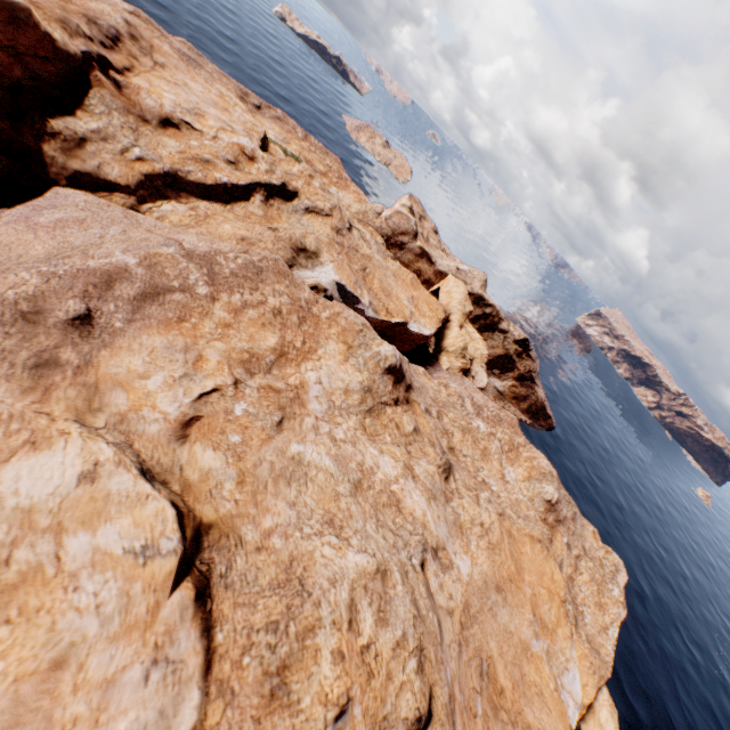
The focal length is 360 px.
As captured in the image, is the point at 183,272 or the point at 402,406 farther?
the point at 402,406

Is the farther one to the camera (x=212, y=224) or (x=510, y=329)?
(x=510, y=329)

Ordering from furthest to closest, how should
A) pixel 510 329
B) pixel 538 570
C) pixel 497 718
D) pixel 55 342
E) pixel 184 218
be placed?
1. pixel 510 329
2. pixel 184 218
3. pixel 538 570
4. pixel 497 718
5. pixel 55 342

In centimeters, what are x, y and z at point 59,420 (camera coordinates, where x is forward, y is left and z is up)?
(1309, 1095, -198)

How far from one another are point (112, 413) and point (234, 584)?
8.38m

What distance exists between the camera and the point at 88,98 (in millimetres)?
25797

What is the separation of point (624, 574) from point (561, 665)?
86.7ft

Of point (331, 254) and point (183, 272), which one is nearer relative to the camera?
point (183, 272)

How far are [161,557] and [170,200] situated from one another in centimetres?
2633

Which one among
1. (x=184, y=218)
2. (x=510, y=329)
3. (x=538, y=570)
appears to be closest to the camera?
(x=538, y=570)

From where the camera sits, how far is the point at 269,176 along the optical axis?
119ft

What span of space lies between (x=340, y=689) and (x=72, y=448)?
12.4 metres

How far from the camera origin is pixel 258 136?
42969mm

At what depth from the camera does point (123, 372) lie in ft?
52.4

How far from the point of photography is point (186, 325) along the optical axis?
19.0 m

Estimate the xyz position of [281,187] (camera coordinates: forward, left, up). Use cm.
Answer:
(3722, 855, 1809)

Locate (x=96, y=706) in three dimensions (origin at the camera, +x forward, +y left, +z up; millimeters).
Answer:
(9633, 7089, -9016)

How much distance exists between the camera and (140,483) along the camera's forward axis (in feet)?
43.9

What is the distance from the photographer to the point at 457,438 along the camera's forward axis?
32.5 metres

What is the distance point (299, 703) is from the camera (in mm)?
11969

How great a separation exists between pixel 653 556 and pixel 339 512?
83.4 m

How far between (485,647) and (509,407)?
175ft

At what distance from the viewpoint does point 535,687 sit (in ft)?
66.4
